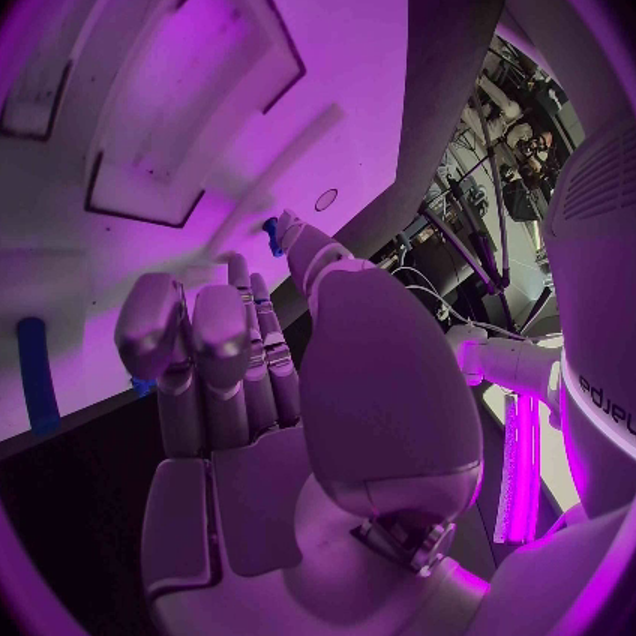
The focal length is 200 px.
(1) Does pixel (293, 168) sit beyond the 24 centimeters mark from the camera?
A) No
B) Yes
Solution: A
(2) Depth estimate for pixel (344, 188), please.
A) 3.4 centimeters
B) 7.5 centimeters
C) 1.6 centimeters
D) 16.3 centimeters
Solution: D
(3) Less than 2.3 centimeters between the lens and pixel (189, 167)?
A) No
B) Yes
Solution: A
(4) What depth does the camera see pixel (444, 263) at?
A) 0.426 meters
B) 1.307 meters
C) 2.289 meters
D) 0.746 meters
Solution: B
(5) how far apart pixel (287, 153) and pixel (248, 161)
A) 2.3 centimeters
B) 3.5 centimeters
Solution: A
